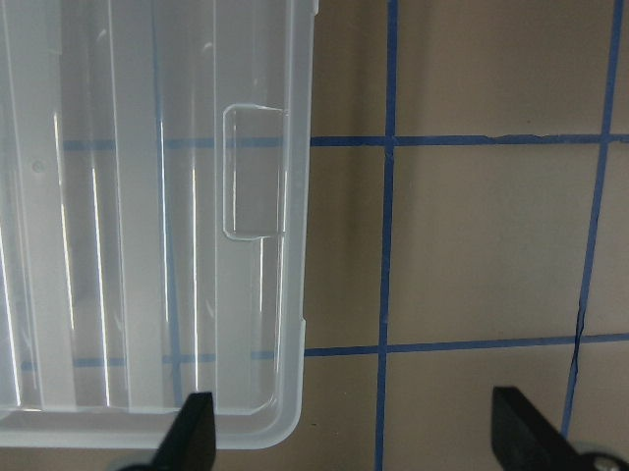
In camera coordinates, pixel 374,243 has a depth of 19.8 inches.
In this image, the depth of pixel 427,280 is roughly 20.4 inches.
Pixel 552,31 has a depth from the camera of 18.4 inches.
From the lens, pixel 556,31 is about 18.4 inches away.
